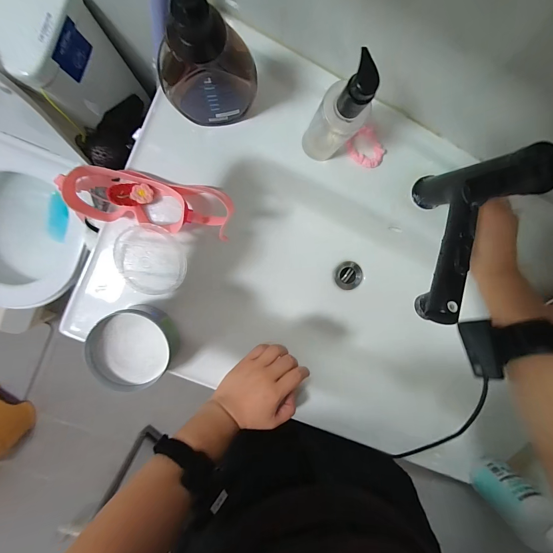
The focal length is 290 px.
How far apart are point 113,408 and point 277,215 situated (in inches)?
48.16

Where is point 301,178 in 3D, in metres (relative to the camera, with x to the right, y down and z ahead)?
(0.045, -0.178, 0.512)

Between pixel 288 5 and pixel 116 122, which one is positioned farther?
pixel 116 122

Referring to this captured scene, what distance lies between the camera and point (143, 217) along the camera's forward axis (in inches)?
15.40

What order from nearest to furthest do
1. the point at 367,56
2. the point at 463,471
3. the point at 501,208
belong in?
the point at 367,56, the point at 501,208, the point at 463,471

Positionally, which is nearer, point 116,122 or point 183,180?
point 183,180

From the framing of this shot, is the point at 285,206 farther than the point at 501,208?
Yes

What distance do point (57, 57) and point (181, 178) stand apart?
0.991 ft

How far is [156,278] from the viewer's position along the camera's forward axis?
0.408 m

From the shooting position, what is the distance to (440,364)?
1.782 ft

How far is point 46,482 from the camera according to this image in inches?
46.27

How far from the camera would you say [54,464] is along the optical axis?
3.959 ft

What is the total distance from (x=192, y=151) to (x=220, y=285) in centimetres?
23.8

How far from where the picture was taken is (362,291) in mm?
603

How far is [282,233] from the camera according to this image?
57.3 centimetres

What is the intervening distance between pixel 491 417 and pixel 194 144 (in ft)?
2.205

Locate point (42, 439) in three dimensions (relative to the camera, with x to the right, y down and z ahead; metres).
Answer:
(-0.984, 0.683, 1.250)

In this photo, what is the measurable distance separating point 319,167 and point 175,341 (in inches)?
14.51

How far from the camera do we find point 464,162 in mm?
394

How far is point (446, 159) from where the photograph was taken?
40.3cm

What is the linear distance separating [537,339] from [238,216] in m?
0.453

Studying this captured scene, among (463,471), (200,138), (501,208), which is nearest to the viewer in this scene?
(501,208)

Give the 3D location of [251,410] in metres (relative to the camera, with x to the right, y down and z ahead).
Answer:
(-0.034, 0.183, 0.399)
